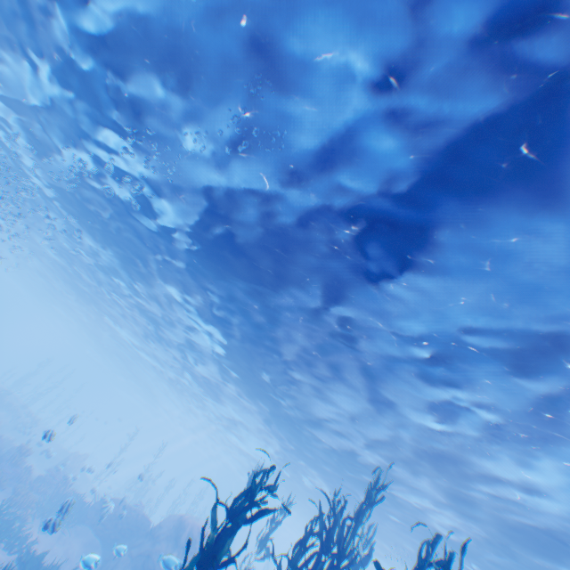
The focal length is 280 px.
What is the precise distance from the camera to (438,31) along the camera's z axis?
4.64 metres

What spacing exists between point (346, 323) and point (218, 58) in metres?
8.56

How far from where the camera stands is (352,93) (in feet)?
19.1

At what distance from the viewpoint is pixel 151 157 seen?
34.7ft

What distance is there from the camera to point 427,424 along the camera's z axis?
1127cm

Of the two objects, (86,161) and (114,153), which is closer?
(114,153)

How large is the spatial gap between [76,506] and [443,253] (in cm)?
2661

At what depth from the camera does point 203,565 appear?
4.98 meters

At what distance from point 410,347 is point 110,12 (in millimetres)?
13037

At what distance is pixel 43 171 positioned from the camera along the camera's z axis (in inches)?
664

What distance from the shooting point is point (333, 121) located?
6.36m

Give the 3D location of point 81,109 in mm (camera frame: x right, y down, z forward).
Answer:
(-7955, -6876, 11141)

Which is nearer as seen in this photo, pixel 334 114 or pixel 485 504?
pixel 334 114

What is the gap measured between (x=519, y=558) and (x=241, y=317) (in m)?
17.8

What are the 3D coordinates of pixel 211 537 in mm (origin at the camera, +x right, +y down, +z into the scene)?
(-1315, 4520, 5102)

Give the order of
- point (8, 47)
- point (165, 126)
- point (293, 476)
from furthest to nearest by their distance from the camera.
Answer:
point (293, 476), point (8, 47), point (165, 126)

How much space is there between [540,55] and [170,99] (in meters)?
8.61

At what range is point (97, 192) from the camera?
1471 centimetres

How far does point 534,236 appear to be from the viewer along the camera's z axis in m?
5.61

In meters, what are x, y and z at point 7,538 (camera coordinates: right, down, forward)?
(-13.38, 12.22, 13.75)

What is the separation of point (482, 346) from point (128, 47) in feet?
42.6

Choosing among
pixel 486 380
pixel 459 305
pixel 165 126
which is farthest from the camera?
pixel 165 126
